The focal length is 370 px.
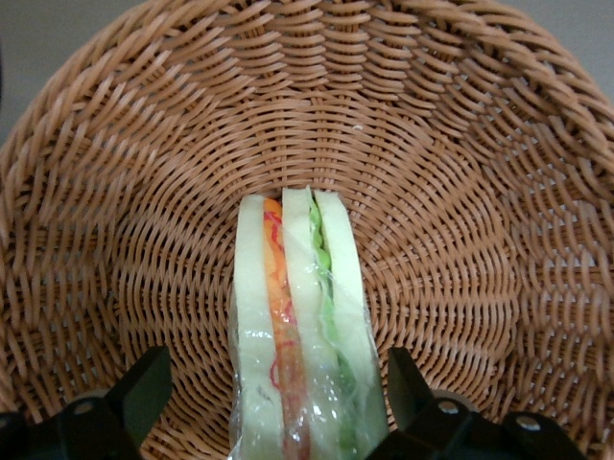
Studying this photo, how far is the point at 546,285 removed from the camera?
0.183 metres

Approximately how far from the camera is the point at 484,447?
3.84 inches

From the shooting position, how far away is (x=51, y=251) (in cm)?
17.0

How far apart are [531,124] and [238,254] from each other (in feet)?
0.446

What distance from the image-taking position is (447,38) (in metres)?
0.148

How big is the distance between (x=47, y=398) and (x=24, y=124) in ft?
0.404

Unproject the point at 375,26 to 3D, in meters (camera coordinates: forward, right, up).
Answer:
(0.153, 0.027, 0.086)

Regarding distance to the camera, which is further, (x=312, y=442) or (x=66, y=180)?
(x=66, y=180)

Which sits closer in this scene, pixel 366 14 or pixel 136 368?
pixel 136 368

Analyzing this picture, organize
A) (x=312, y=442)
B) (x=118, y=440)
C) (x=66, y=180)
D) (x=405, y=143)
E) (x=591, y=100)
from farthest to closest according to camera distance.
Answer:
(x=405, y=143)
(x=66, y=180)
(x=591, y=100)
(x=312, y=442)
(x=118, y=440)

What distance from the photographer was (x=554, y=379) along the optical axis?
7.06 inches

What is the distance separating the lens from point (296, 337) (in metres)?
0.131

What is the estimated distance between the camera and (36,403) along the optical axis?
170 mm

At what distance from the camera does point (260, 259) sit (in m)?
0.147

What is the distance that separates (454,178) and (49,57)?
0.717 ft

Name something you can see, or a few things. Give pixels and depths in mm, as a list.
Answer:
- sandwich (302, 325): 134 mm

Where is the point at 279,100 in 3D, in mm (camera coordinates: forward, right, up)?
(185, -15, 67)

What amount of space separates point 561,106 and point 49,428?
0.668 feet
